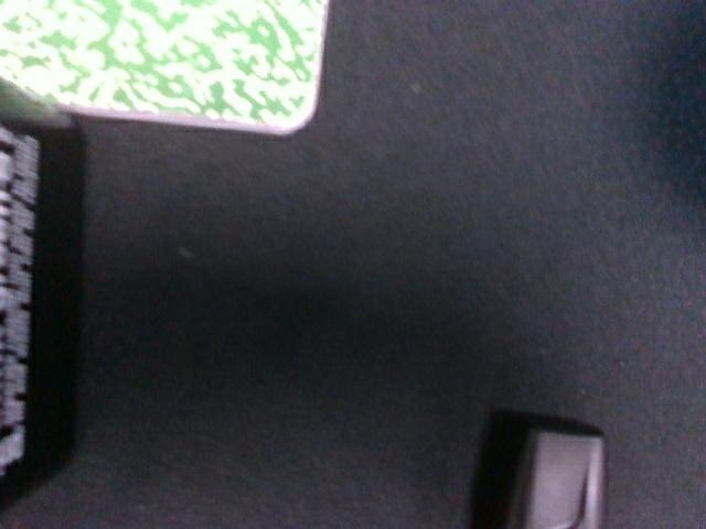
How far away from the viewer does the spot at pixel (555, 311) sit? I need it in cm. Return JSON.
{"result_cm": 17.2}
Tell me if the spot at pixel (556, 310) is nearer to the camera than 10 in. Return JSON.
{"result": true}
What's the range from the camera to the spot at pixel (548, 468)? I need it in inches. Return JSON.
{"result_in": 6.2}
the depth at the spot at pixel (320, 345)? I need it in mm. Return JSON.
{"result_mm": 173}
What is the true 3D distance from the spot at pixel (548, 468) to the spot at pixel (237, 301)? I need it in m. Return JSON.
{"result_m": 0.086}
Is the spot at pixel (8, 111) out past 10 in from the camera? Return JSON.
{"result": false}
